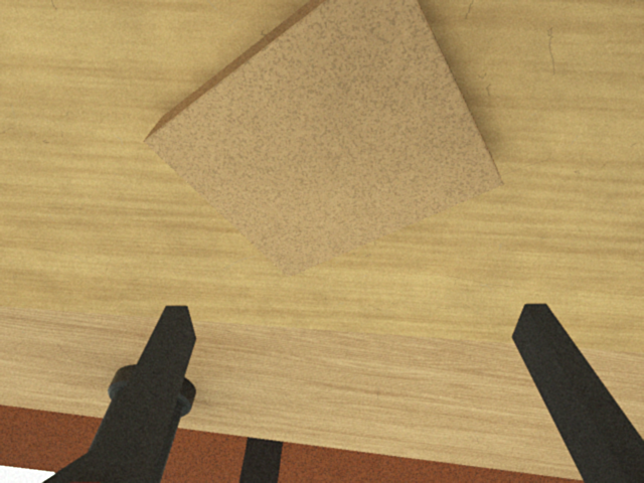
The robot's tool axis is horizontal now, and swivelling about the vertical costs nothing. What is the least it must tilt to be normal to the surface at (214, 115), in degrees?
90

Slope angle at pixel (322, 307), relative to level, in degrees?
0

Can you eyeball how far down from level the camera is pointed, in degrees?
46

